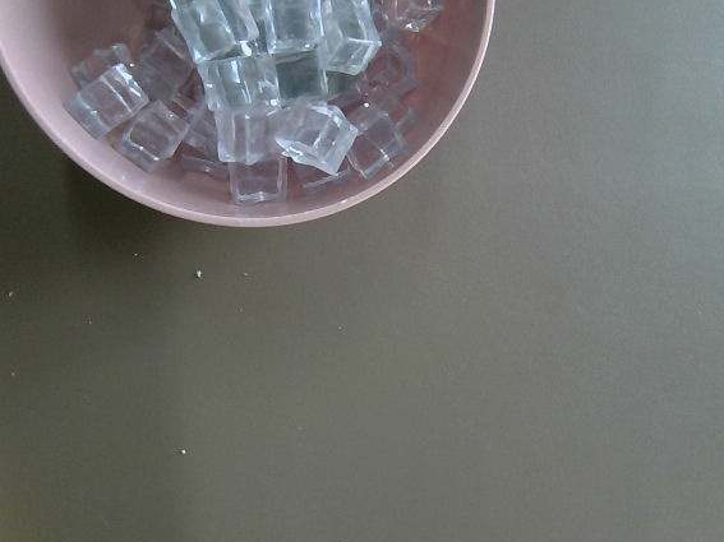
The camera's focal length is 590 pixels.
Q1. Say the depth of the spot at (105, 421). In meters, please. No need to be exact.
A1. The camera is 0.32 meters from the spot at (105, 421).

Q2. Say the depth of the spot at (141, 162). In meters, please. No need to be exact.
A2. The camera is 0.26 meters from the spot at (141, 162).

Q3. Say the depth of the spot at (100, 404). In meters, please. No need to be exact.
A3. The camera is 0.32 meters from the spot at (100, 404).

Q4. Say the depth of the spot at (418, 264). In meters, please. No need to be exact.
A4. The camera is 0.34 meters from the spot at (418, 264).

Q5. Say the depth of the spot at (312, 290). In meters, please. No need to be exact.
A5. The camera is 0.33 meters from the spot at (312, 290).

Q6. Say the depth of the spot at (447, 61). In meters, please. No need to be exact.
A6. The camera is 0.27 meters from the spot at (447, 61).

